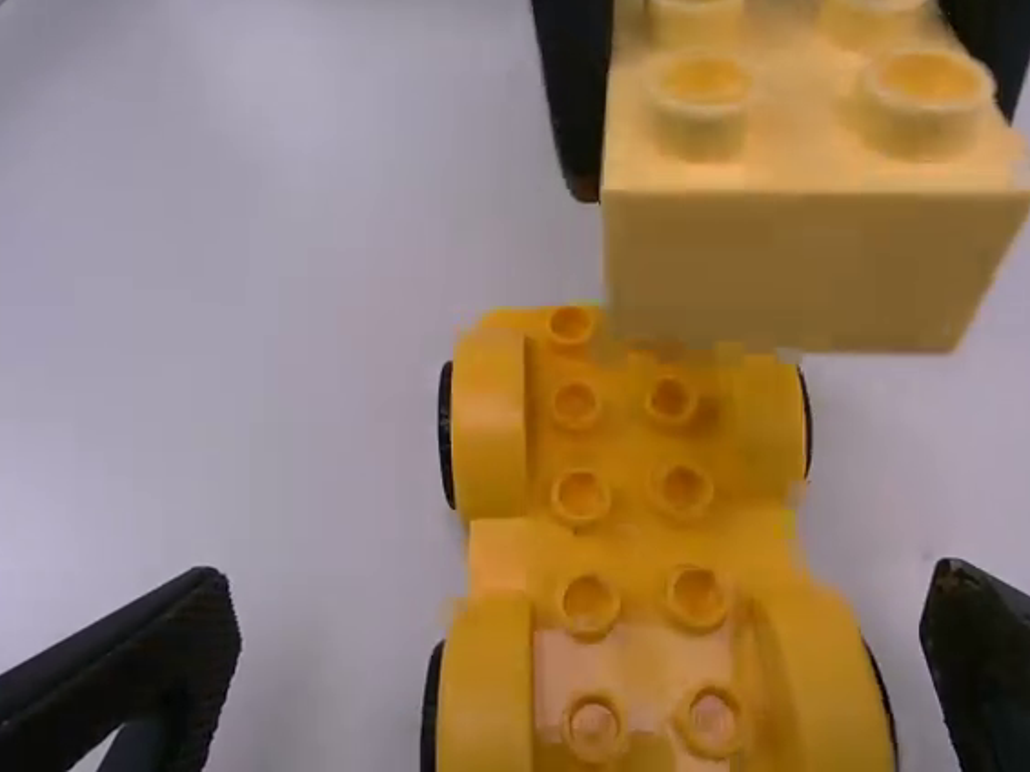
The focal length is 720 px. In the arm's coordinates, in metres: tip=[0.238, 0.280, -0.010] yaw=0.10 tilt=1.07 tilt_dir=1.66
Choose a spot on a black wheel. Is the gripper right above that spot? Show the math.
Black wheel: at (446, 372)
Spot straight below the gripper: (576, 617)
Gap right in the picture ~ -0.021 m
Gap up in the picture ~ 0.038 m
Picture right, in the arm's axes = (cos(yaw), sin(yaw)) = (cos(0.10), sin(0.10)) = (0.995, 0.100)
Picture up, in the arm's axes = (-sin(yaw), cos(yaw)) = (-0.100, 0.995)
Move = gap right * picture right + gap up * picture up = -0.021 * (0.995, 0.100) + 0.038 * (-0.100, 0.995) = (-0.025, 0.036) m
Goal = tip + move = (0.238, 0.280) + (-0.025, 0.036) = (0.213, 0.316) m
Distance to move = sqrt((-0.025)**2 + 0.036**2) = 0.044 m
Lined up (within 0.02 m)? 0.044 >= 0.02, so no
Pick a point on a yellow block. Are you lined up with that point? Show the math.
Yellow block: at (817, 179)
Spot straight below the gripper: (576, 617)
Gap right in the picture ~ 0.016 m
Gap up in the picture ~ 0.013 m
Picture right, in the arm's axes = (cos(yaw), sin(yaw)) = (cos(0.10), sin(0.10)) = (0.995, 0.100)
Picture up, in the arm's axes = (-sin(yaw), cos(yaw)) = (-0.100, 0.995)
Move = gap right * picture right + gap up * picture up = 0.016 * (0.995, 0.100) + 0.013 * (-0.100, 0.995) = (0.015, 0.015) m
Goal = tip + move = (0.238, 0.280) + (0.015, 0.015) = (0.253, 0.295) m
Distance to move = sqrt(0.015**2 + 0.015**2) = 0.021 m
Lined up (within 0.02 m)? 0.021 >= 0.02, so no
